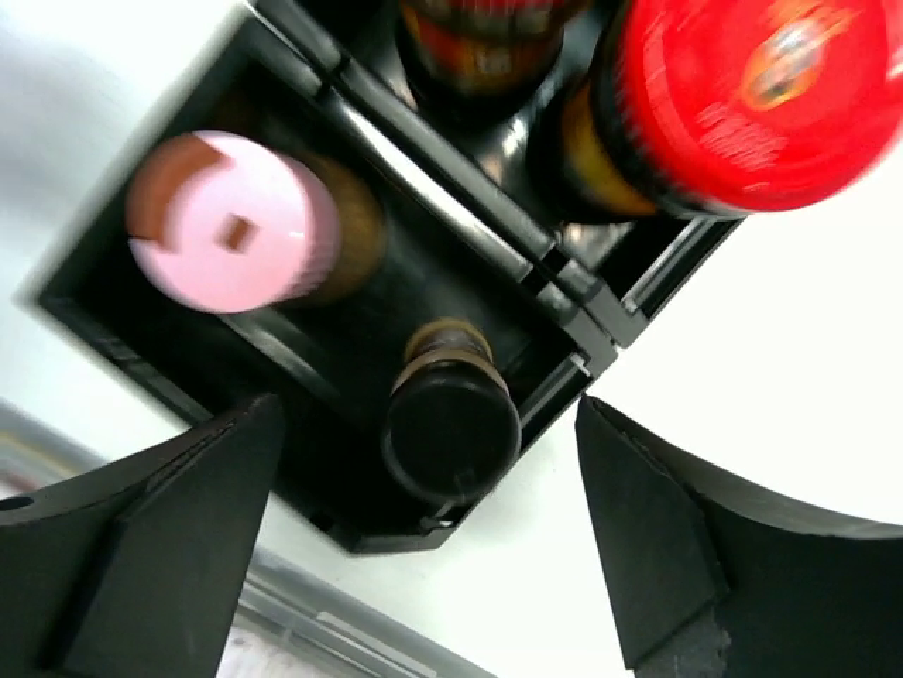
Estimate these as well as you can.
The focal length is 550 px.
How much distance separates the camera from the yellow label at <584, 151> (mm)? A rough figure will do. 171 millimetres
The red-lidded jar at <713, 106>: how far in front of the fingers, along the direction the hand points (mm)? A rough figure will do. 30 millimetres
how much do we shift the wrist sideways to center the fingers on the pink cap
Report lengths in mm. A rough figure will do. 52 millimetres to the left
